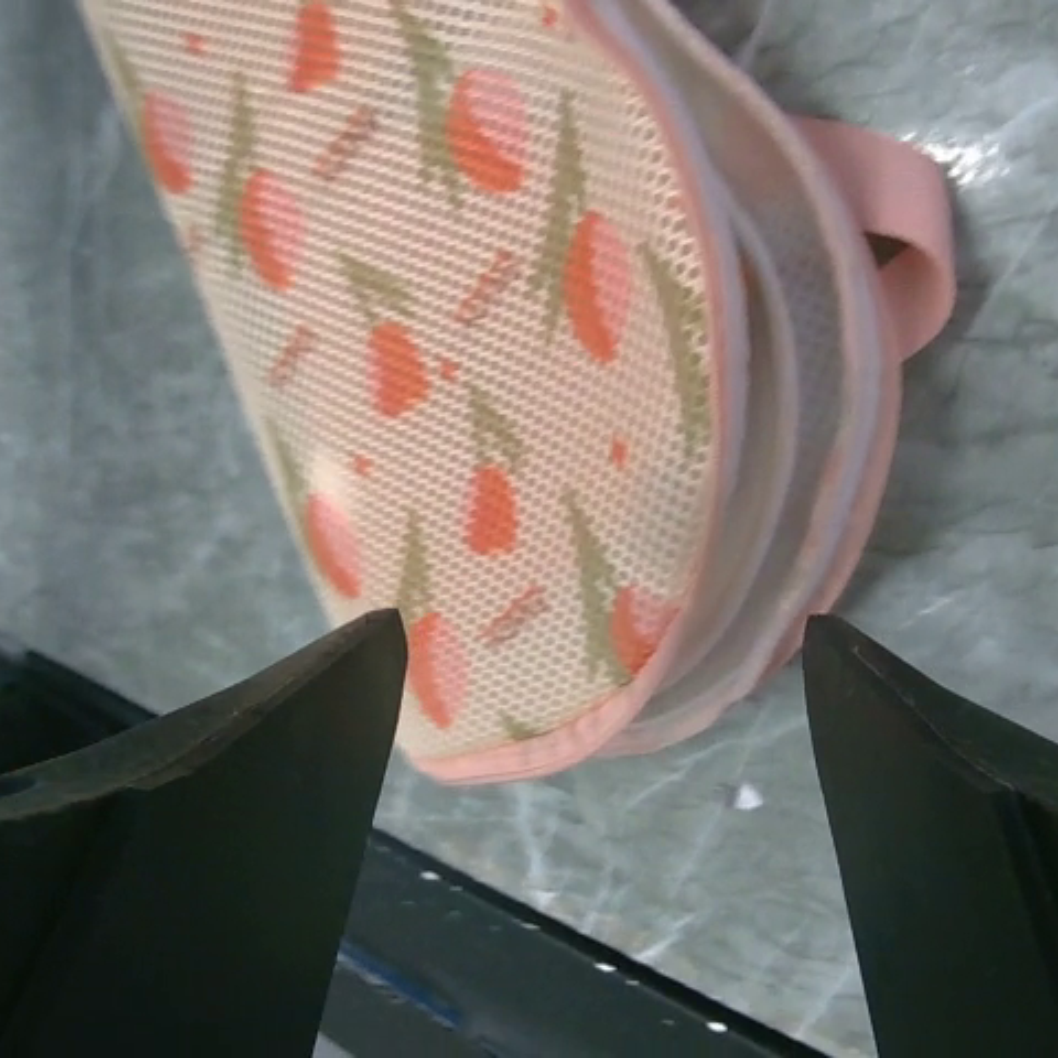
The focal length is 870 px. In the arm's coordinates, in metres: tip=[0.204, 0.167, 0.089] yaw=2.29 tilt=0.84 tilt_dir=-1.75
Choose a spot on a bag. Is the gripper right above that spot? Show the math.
Bag: at (565, 331)
Where the gripper would land: (680, 590)
Offset right in the image ≈ -0.034 m
Offset up in the image ≈ 0.048 m
Image right, in the arm's axes = (cos(yaw), sin(yaw)) = (cos(2.29), sin(2.29)) = (-0.659, 0.752)
Image up, in the arm's axes = (-sin(yaw), cos(yaw)) = (-0.752, -0.659)
Move = offset right × image right + offset up × image up = -0.034 × (-0.659, 0.752) + 0.048 × (-0.752, -0.659) = (-0.014, -0.057) m
Goal = tip + move = (0.204, 0.167) + (-0.014, -0.057) = (0.190, 0.110) m
Length of the move = √((-0.014)² + (-0.057)²) = 0.059 m
Lined up (within 0.02 m)? 0.059 ≥ 0.02, so no
